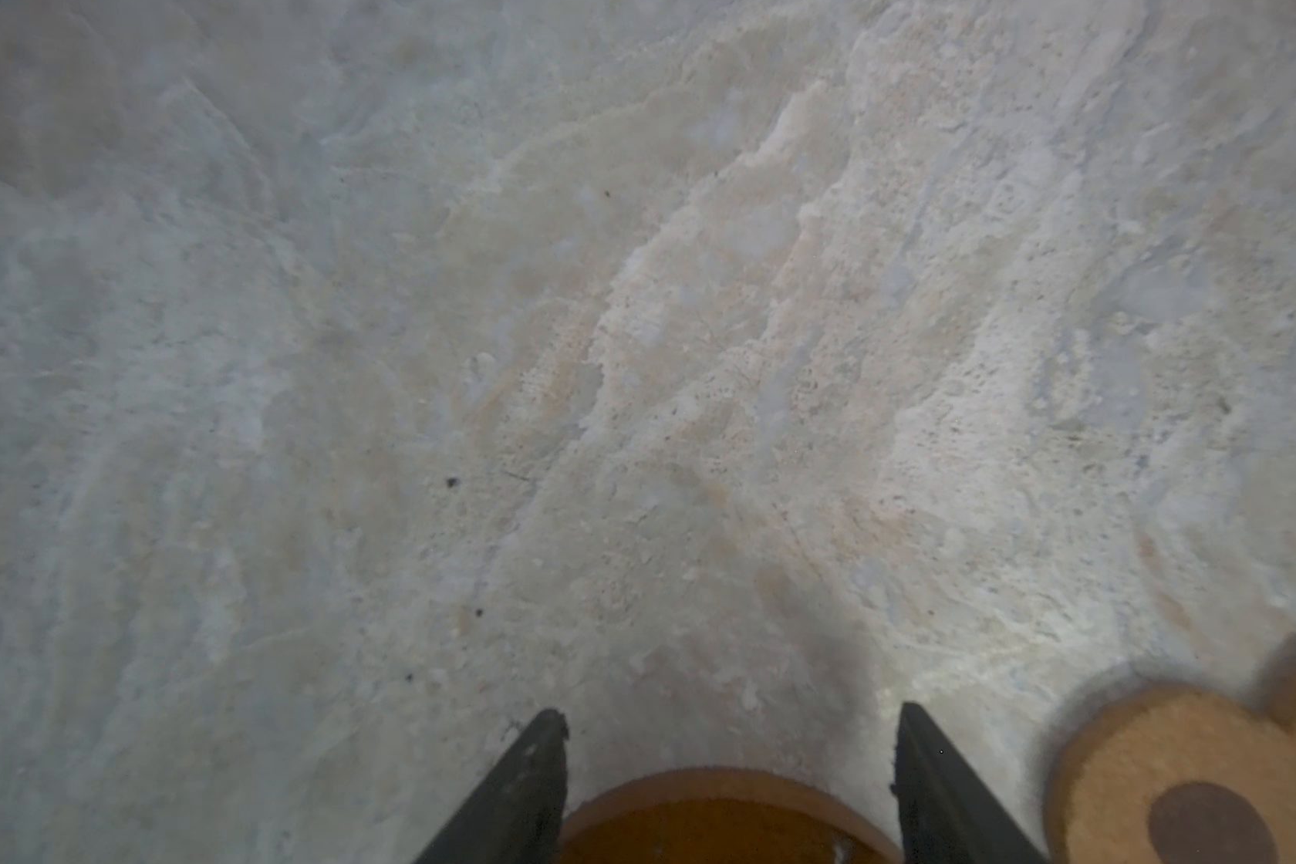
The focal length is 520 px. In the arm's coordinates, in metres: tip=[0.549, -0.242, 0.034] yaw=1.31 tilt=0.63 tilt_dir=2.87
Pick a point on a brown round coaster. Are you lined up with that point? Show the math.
Brown round coaster: pixel (714, 832)
Where the gripper would land if lowered vertically: (723, 713)
Error right in the picture: about -0.002 m
Error up in the picture: about -0.016 m
Picture right, in the arm's axes = (cos(yaw), sin(yaw)) = (cos(1.31), sin(1.31)) = (0.258, 0.966)
Picture up, in the arm's axes = (-sin(yaw), cos(yaw)) = (-0.966, 0.258)
Move = error right * picture right + error up * picture up = -0.002 * (0.258, 0.966) + (-0.016) * (-0.966, 0.258) = (0.015, -0.006) m
Goal = tip + move = (0.549, -0.242) + (0.015, -0.006) = (0.564, -0.248) m
Distance to move = sqrt(0.015^2 + (-0.006)^2) = 0.016 m
Lined up (within 0.02 m)? 0.016 < 0.02, so yes
